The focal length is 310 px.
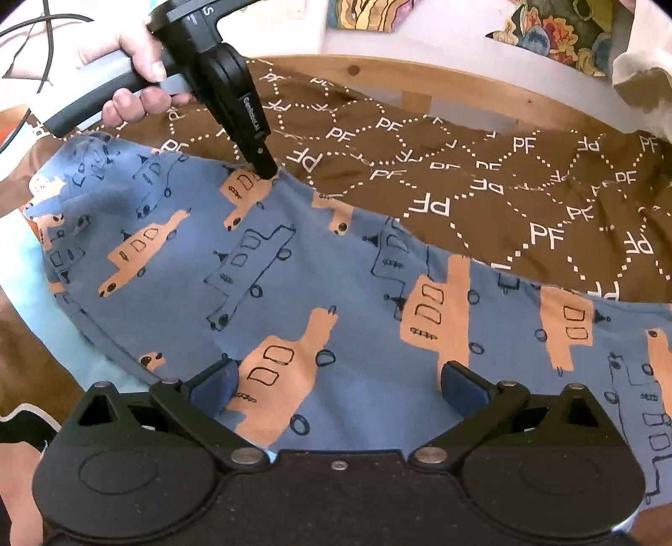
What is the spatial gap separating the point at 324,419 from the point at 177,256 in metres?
0.172

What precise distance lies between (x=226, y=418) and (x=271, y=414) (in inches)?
0.78

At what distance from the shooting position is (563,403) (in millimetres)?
67

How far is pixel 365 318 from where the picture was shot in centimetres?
18.5

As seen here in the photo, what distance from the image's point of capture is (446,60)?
16.27 inches

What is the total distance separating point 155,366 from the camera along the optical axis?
0.467 feet

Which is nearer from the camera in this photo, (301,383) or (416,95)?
(301,383)

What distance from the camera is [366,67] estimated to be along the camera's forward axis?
16.32 inches

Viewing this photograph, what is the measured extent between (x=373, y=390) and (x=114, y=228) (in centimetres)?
25.5

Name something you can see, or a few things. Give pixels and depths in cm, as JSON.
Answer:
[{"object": "pants", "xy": [319, 303], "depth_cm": 19.3}, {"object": "wooden bed rail", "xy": [420, 74], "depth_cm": 39.5}]

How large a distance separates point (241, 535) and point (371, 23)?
0.642 metres

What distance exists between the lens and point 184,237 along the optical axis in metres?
0.233

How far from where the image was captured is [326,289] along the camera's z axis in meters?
0.200

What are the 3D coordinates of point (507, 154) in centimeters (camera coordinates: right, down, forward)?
(21.6, -17.4, 33.9)

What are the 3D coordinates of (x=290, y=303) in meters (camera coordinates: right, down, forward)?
(-0.030, 0.009, 0.193)

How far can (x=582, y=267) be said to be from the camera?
0.190 metres

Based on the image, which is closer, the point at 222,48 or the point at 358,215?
the point at 222,48

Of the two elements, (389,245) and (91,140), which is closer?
(389,245)
